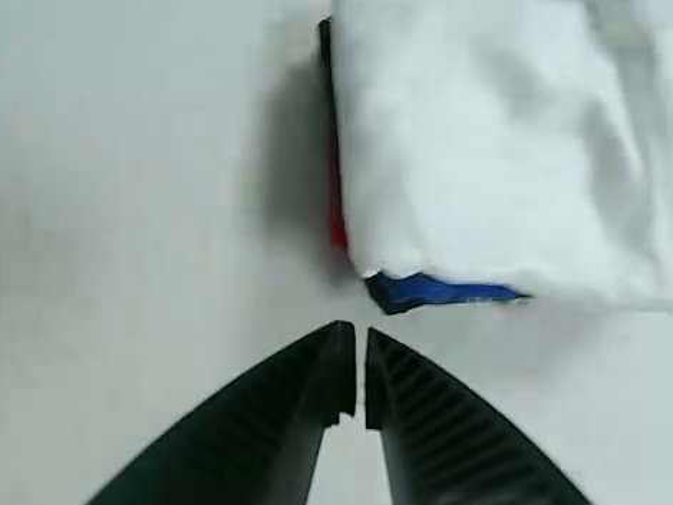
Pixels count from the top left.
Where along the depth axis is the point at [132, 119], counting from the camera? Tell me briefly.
The camera is 34.7 cm from the point at [132, 119].
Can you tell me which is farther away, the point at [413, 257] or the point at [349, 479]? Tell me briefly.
The point at [349, 479] is the farther one.
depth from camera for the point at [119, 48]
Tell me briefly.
35.5 cm or so.
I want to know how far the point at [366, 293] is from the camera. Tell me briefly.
About 33.4 cm.
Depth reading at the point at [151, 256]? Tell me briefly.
I'd estimate 33.1 cm.
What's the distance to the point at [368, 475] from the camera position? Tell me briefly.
It's 31.3 cm away.
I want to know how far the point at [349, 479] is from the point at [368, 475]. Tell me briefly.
0.9 cm or so.
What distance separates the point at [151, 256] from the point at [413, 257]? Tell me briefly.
They're about 14.6 cm apart.
